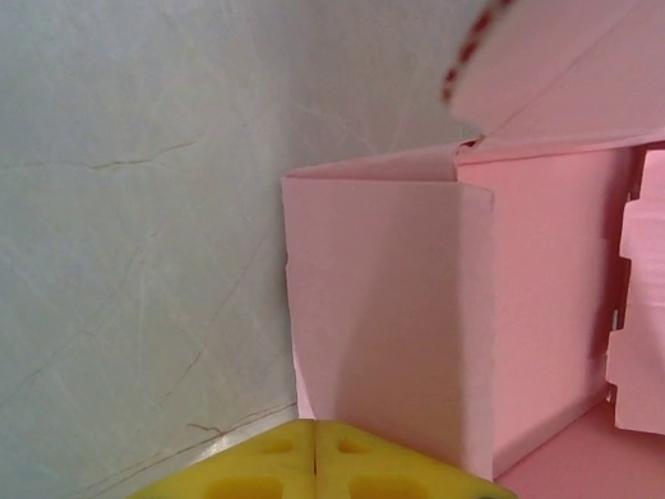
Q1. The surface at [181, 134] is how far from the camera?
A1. Depth: 82 mm.

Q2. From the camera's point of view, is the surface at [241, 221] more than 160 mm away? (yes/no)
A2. no

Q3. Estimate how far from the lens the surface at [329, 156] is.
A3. About 101 mm from the camera.

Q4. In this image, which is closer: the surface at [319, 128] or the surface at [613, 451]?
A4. The surface at [319, 128] is the nearer one.

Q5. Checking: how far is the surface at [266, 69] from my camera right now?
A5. Looks like 89 mm.

